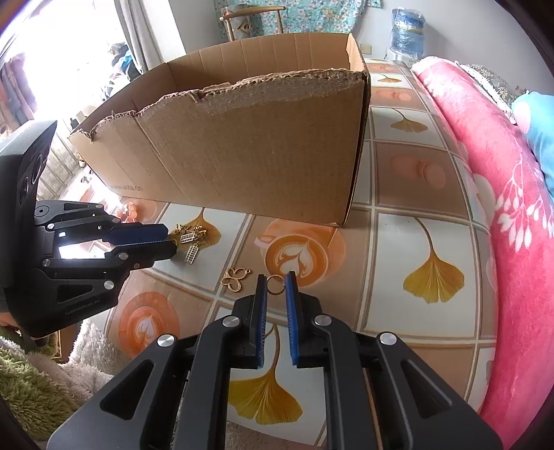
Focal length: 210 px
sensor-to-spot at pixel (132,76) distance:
111 cm
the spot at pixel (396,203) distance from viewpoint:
16 cm
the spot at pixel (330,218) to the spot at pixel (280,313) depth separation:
2 cm
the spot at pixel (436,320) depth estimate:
10 cm
